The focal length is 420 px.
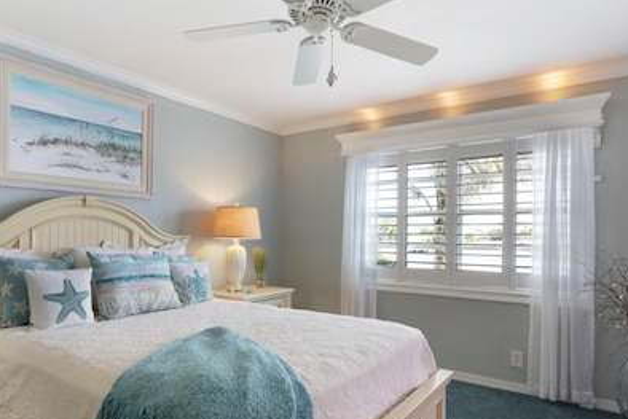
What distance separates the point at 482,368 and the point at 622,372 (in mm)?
1024

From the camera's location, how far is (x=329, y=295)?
4374mm

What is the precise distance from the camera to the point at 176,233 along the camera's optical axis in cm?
362

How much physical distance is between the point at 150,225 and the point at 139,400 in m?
2.28

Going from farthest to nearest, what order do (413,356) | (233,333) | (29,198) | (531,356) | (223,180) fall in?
(223,180) > (531,356) > (29,198) > (413,356) > (233,333)

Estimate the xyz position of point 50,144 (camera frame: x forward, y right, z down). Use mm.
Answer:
(2778, -1780, -433)

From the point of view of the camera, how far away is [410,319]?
3883 millimetres

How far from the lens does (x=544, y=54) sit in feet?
9.75

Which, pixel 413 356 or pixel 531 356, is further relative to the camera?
pixel 531 356

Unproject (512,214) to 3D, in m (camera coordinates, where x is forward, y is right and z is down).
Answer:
(3.46, 1.62, 0.05)

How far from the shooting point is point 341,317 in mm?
2446

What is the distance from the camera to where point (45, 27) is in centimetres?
257

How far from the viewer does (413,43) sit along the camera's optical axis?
6.55 feet

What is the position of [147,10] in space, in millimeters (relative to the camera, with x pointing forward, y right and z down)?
(2376, -938, -1108)

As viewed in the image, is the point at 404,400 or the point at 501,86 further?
the point at 501,86

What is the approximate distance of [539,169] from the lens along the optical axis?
3296mm

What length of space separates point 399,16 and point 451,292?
2332 millimetres

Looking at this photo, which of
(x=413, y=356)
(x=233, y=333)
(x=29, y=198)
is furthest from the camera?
(x=29, y=198)

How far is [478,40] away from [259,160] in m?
2.48

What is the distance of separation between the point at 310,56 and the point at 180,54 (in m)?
1.22

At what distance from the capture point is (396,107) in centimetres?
407

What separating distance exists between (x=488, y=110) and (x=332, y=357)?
2.77m
